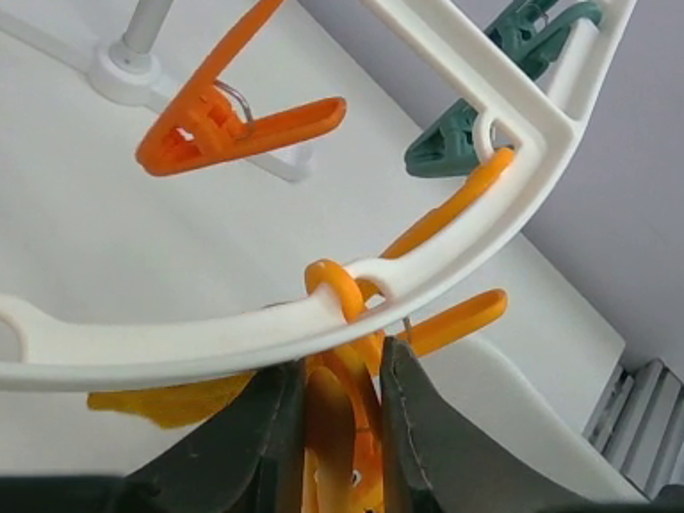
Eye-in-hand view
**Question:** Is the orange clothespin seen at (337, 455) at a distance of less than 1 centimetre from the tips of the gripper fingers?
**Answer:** Nope.

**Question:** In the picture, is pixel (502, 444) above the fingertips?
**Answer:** Nope.

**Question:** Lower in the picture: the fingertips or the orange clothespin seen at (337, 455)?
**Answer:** The orange clothespin seen at (337, 455).

